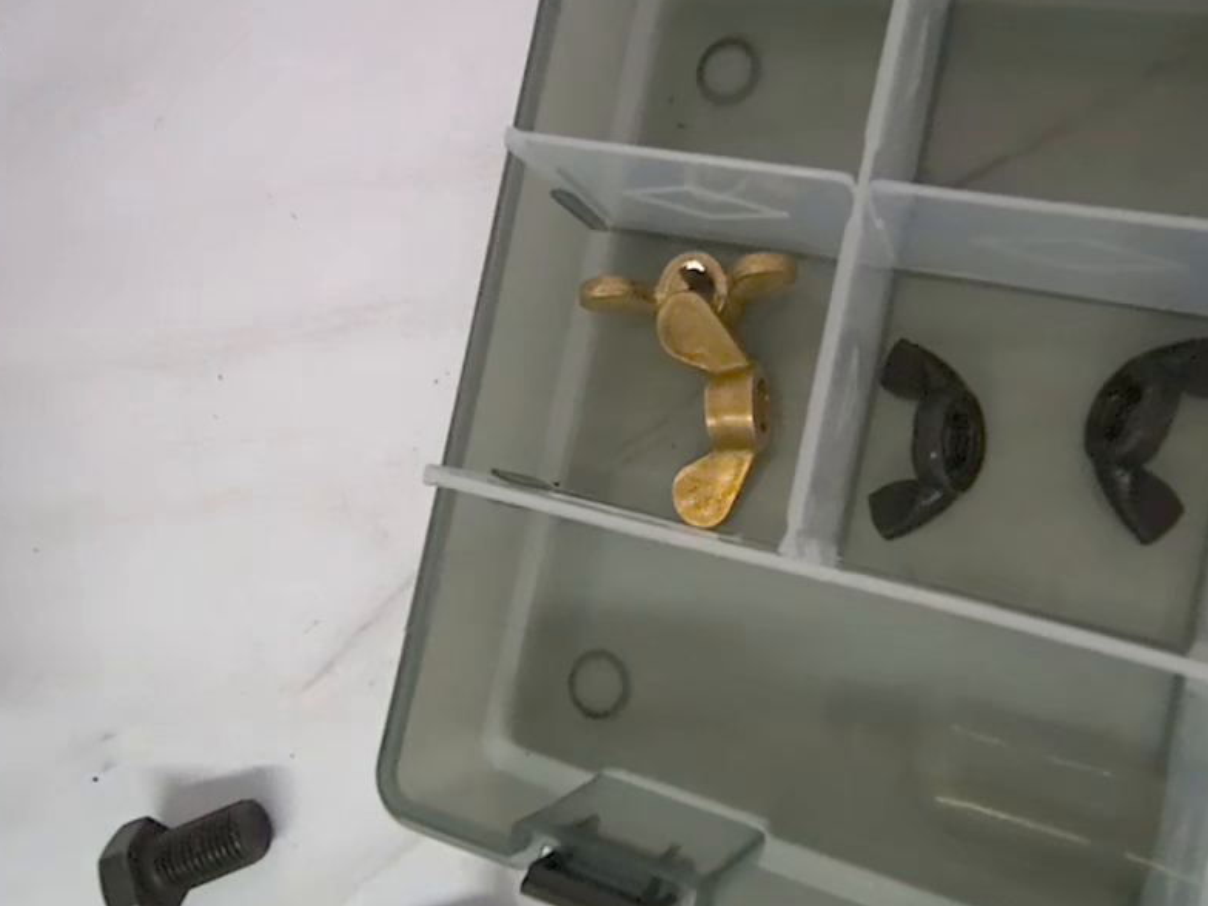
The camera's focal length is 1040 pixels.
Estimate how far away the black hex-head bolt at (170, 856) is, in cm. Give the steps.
True size ≈ 4.4 cm
Edges: (104, 902), (252, 800)
Size in the image = sqrt((252 - 104)^2 + (902 - 800)^2) = 180 px
Depth = focal length * true size / size in the image = 1040 * 4.4 / 180 = 25.4 cm
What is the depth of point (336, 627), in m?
0.275
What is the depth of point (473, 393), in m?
0.214
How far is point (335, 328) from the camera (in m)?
0.283
